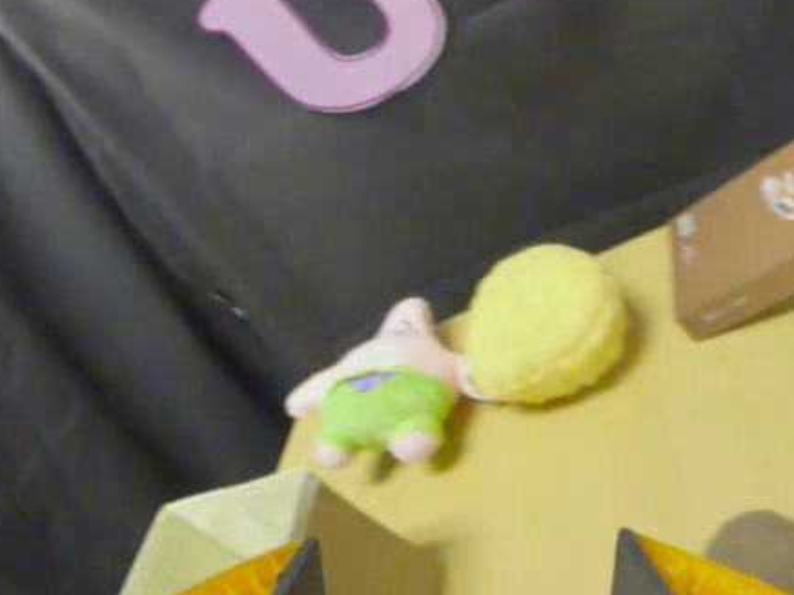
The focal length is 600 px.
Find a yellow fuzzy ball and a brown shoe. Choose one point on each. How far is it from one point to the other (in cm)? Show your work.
Yellow fuzzy ball: pixel (547, 335), depth ≈ 49.8 cm
Brown shoe: pixel (765, 544), depth ≈ 32.1 cm
Difference across the image ≈ 19.2 cm
Depth difference = 49.8 - 32.1 = 17.7 cm
Distance = sqrt(difference across the image^2 + depth difference^2) = sqrt(19.2^2 + 17.7^2) = 26.1 cm
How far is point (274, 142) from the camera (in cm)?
82.1
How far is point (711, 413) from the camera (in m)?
0.440
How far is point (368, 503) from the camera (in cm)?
57.2
